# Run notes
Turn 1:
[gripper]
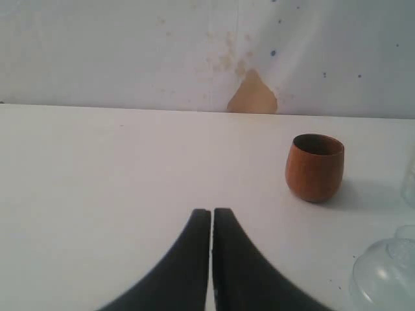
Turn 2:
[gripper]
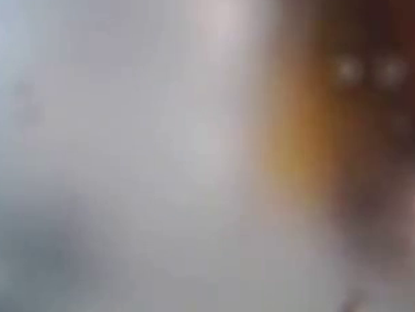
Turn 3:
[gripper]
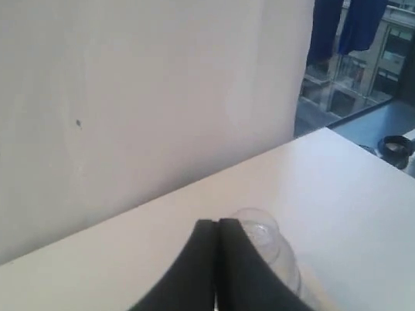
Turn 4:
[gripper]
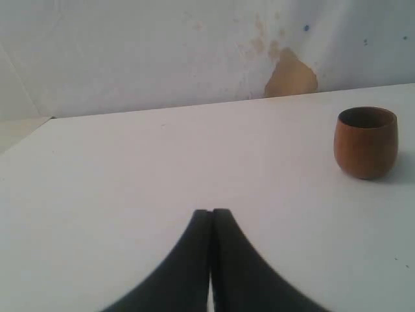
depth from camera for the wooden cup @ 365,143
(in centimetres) about 38.1cm
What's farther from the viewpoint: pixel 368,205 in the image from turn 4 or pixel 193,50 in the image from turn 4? pixel 193,50 in the image from turn 4
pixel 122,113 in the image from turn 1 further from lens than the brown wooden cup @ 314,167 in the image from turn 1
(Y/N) Y
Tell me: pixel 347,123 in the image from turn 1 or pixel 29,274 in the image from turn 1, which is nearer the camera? pixel 29,274 in the image from turn 1
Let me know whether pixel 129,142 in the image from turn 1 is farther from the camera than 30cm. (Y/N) Y
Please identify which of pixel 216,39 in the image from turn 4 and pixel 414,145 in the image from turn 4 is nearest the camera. pixel 414,145 in the image from turn 4
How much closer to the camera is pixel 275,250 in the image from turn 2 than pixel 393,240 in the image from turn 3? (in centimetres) 48.5cm
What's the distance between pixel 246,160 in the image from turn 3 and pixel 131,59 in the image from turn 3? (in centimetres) about 32.0cm
